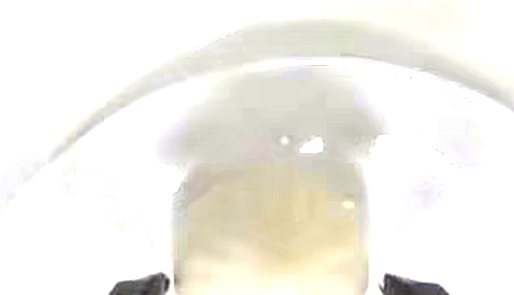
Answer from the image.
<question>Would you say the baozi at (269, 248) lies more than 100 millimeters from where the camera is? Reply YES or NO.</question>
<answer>YES</answer>
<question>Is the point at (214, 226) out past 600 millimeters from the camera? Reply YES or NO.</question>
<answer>NO</answer>
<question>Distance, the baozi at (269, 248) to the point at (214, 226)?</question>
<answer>about 25 millimeters</answer>
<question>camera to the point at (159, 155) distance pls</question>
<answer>about 236 millimeters</answer>
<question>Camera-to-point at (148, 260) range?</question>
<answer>about 241 millimeters</answer>
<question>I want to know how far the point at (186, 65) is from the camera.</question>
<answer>about 255 millimeters</answer>
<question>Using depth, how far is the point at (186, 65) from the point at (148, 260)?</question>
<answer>about 87 millimeters</answer>
